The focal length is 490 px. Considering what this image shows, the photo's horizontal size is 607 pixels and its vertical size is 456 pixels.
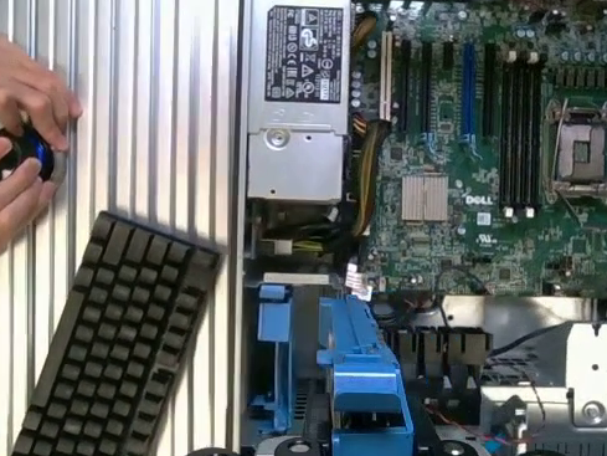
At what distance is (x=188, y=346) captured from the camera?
0.491 meters

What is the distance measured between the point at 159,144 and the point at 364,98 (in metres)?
0.209

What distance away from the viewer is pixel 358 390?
11.3 cm

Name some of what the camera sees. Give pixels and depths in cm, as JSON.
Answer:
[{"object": "disk", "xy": [366, 414], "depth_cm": 11.2}, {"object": "black keyboard", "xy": [103, 377], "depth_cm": 47.3}]

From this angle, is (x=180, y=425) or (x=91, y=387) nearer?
(x=91, y=387)

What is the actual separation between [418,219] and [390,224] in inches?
1.10

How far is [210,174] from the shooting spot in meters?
0.495

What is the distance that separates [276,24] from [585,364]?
1.179 feet

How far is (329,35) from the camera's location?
323 mm

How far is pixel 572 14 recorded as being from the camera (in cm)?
46.3

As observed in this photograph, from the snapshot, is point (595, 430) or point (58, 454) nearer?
point (595, 430)

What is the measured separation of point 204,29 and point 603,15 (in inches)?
15.68

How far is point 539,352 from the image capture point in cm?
45.1

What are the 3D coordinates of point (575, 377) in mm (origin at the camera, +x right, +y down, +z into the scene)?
(224, 123, 392)

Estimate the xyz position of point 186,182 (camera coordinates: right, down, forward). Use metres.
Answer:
(-0.117, -0.046, 0.496)

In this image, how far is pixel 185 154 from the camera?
49.5 centimetres

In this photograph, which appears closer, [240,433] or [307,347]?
[240,433]

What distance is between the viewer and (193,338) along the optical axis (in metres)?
0.489
